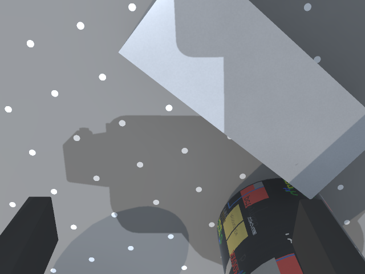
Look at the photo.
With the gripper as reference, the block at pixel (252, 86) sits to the right.
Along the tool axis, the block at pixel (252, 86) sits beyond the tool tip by 5.7 centimeters.
